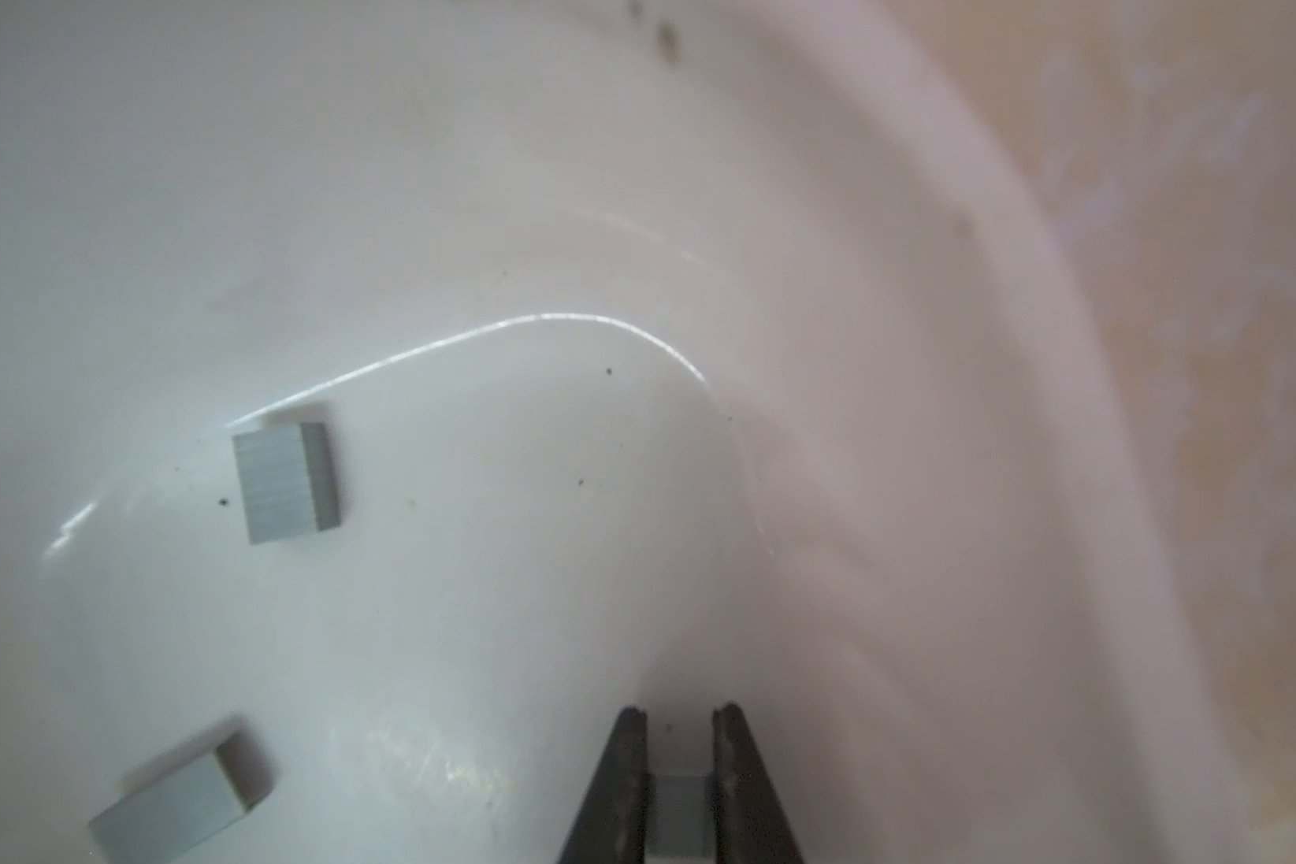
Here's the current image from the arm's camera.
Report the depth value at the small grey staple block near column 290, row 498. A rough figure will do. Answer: From the lens, the small grey staple block near column 290, row 498 is about 0.09 m away.
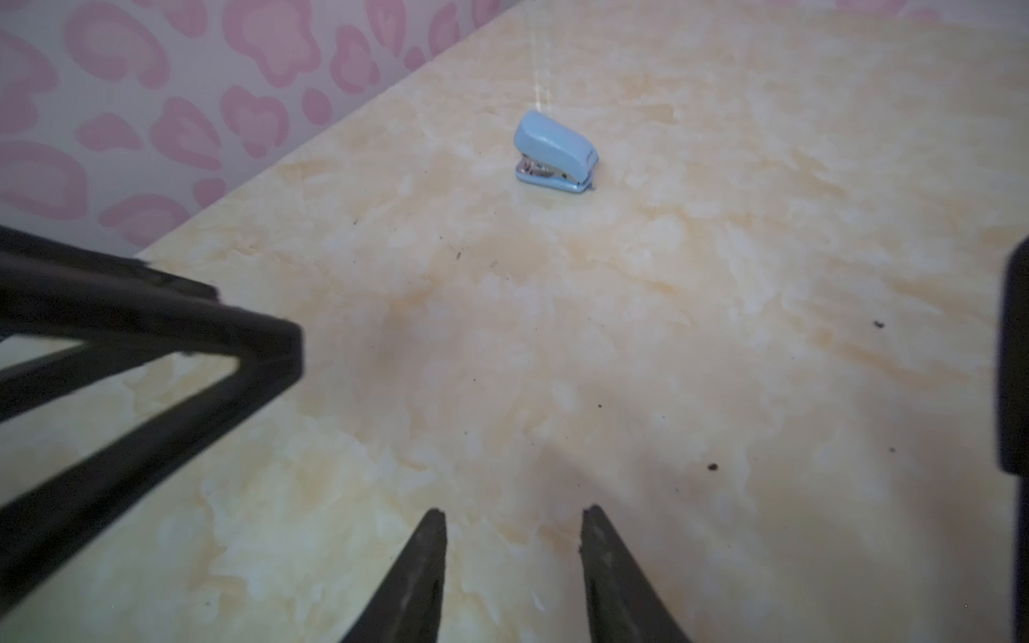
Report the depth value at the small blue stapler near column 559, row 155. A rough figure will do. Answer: From the lens, the small blue stapler near column 559, row 155 is about 0.24 m away.
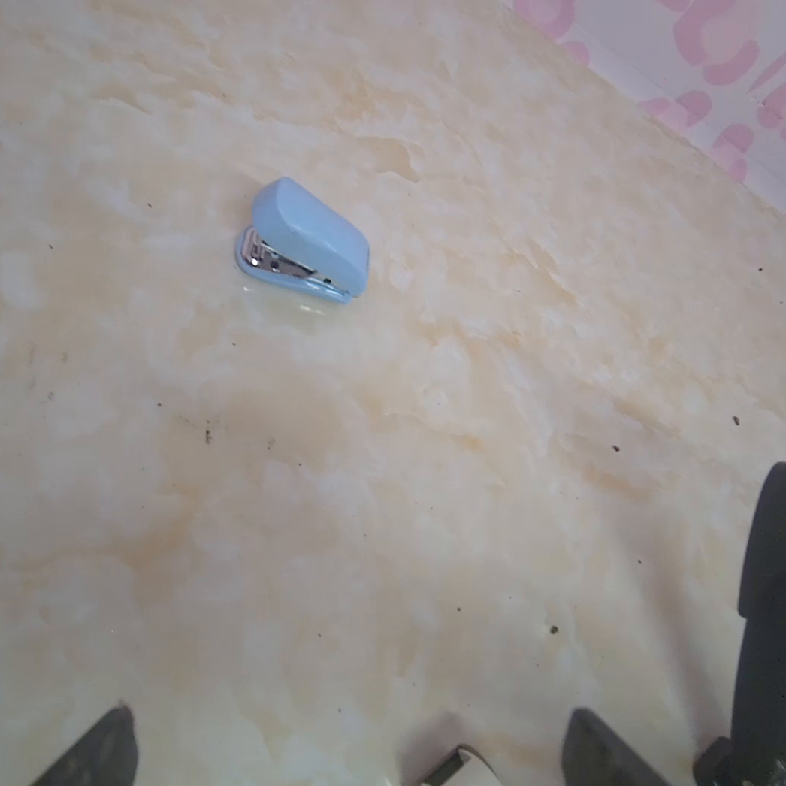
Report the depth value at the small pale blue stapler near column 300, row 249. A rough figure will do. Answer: From the lens, the small pale blue stapler near column 300, row 249 is about 0.22 m away.
